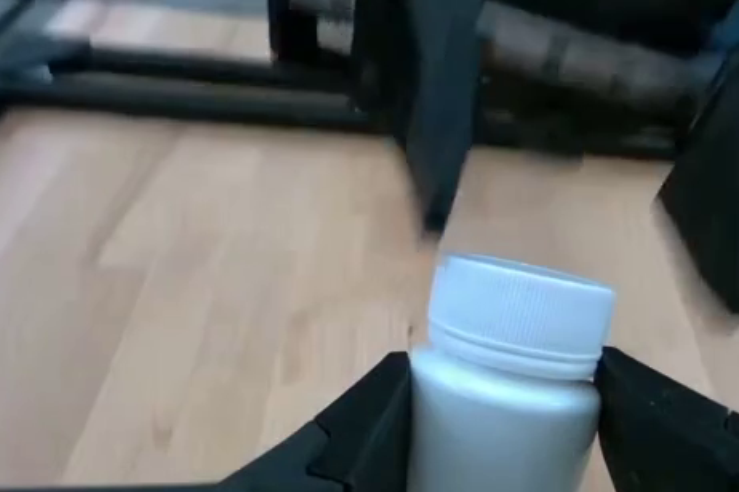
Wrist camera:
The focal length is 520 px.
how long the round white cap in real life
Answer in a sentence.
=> At full length, the round white cap measures close to 1.3 inches.
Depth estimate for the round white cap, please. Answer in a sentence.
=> The round white cap lies at roughly 3.4 inches from the camera.
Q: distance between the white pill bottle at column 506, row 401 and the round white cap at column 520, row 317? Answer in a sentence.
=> From the white pill bottle at column 506, row 401 to the round white cap at column 520, row 317 it is 0.6 inches.
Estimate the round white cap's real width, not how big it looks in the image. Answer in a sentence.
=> The true width of the round white cap is 0.7 inches.
